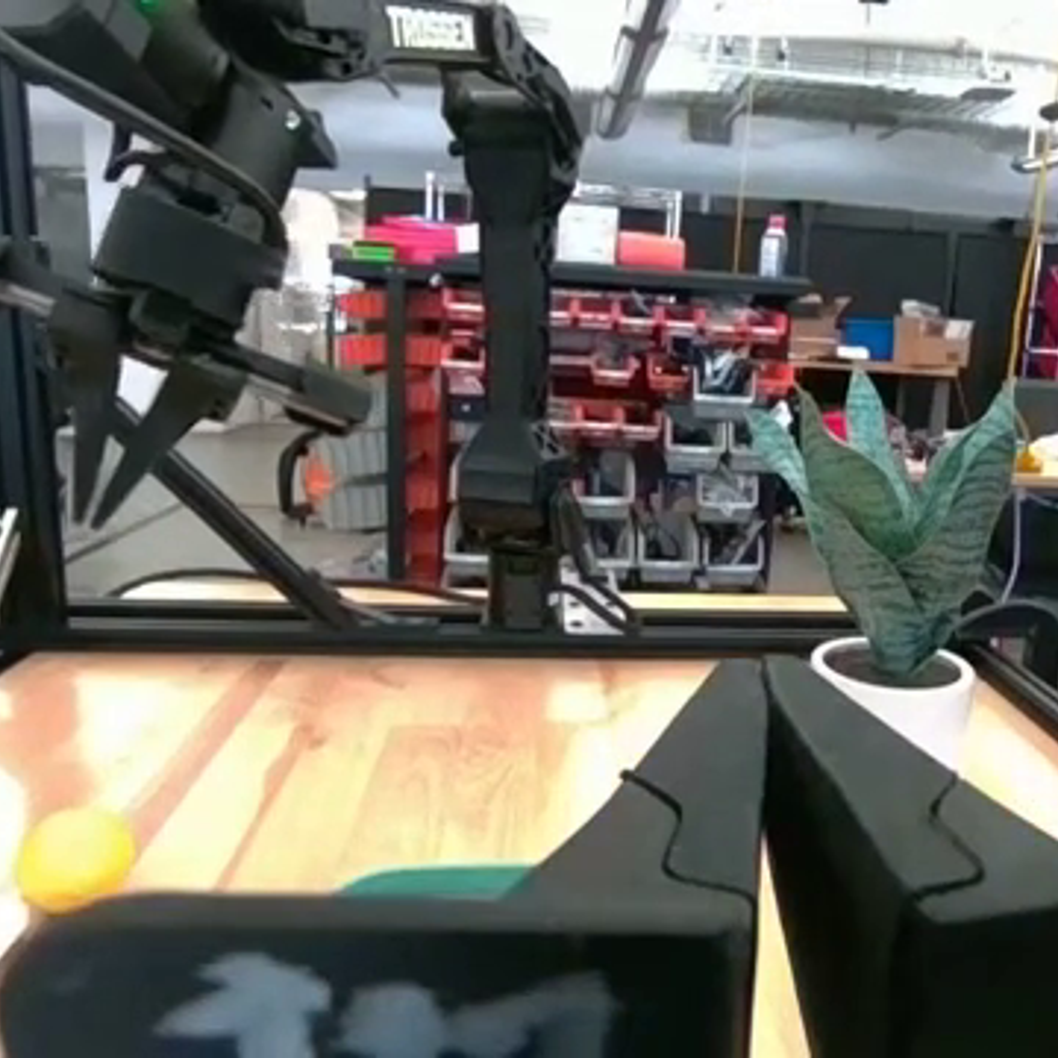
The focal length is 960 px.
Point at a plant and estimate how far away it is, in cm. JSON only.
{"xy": [903, 539], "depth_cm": 49.7}
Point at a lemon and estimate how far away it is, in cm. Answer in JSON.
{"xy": [80, 841], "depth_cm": 40.1}
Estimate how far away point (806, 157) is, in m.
4.886
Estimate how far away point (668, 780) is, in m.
0.074
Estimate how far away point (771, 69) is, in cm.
468.4
